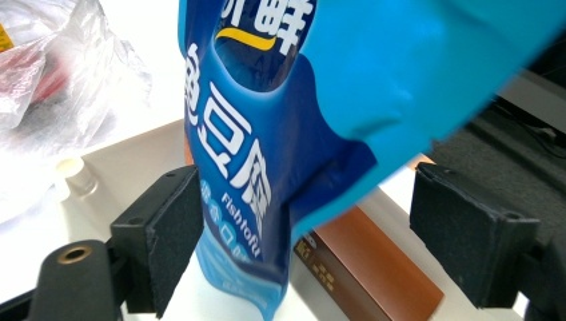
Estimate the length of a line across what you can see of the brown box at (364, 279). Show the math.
Actual size ≈ 6.7 cm
Edge pixels: (339, 305), (397, 246)
Size in pixels = √((397 - 339)² + (305 - 246)²) = 83 px
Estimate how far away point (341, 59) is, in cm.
8.0
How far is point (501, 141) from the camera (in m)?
1.606
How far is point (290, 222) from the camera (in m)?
0.100
